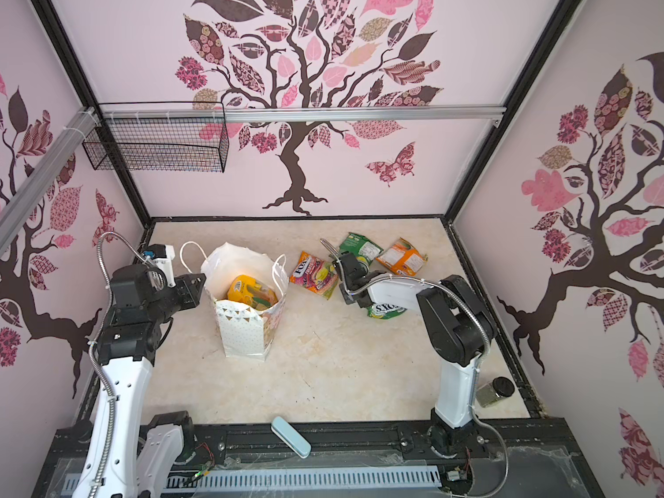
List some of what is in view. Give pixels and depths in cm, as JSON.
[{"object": "black wire basket", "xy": [195, 133], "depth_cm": 95.6}]
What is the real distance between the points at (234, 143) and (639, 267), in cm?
102.2
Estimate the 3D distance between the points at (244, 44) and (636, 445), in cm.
122.0
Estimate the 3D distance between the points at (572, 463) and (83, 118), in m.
1.459
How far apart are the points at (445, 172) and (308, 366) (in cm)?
84.7
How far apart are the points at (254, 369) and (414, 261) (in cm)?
62.2
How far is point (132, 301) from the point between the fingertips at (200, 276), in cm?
22.3
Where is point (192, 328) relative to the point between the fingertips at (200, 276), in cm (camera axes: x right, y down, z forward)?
-7.5, 17.1, 19.6
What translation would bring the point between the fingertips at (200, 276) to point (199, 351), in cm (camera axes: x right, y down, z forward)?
-4.4, 22.3, 15.6
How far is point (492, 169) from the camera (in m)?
1.062
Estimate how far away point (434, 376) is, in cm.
86.9
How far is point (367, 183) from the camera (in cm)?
117.5
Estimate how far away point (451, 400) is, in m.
0.617
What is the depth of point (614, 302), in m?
0.663
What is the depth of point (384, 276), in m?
0.721
